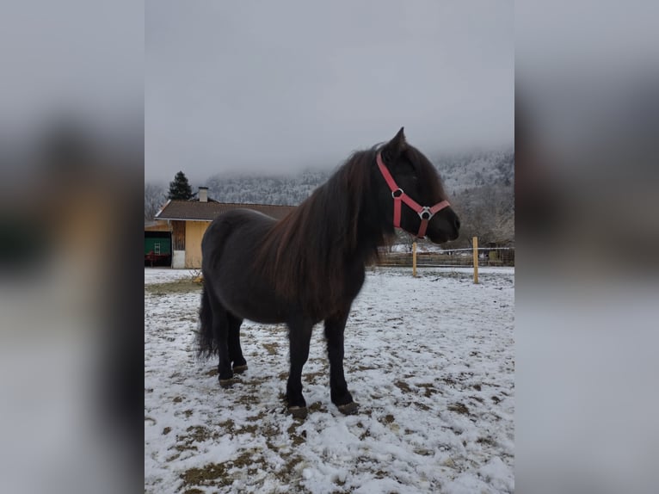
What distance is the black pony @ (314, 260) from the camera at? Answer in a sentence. The distance between the lens and the black pony @ (314, 260) is 1.39 m.
